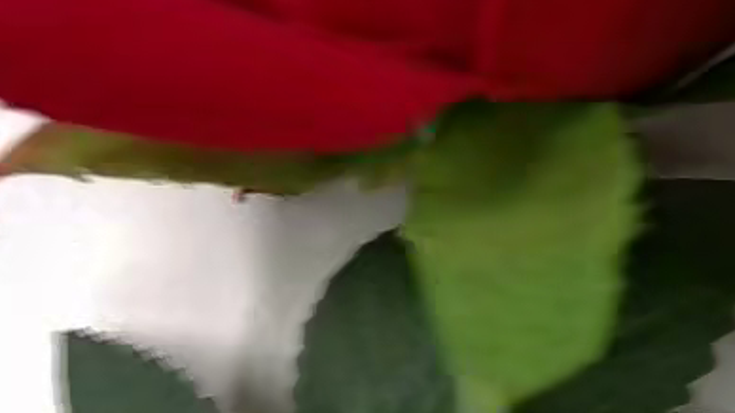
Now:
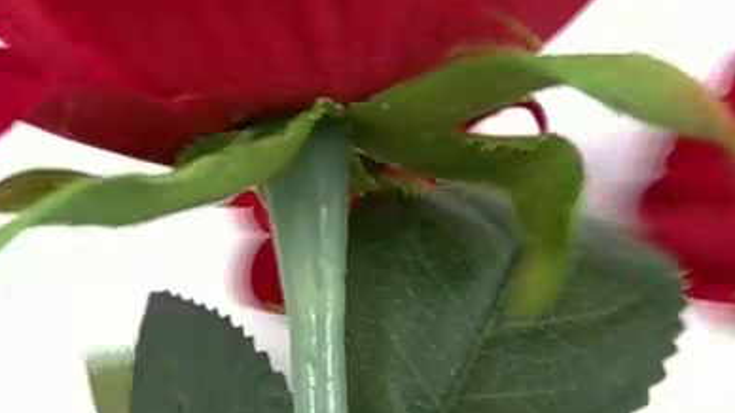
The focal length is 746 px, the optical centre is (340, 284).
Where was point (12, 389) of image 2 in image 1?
out of view
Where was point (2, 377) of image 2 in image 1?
out of view
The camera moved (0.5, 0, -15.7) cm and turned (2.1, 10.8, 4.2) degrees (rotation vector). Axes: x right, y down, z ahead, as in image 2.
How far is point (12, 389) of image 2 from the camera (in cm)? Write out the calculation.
In image 1: out of view, so can't triangulate
Depth by eye: about 24.3 cm
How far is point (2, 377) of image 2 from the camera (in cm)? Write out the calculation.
In image 1: out of view, so can't triangulate
Depth by eye: about 24.2 cm
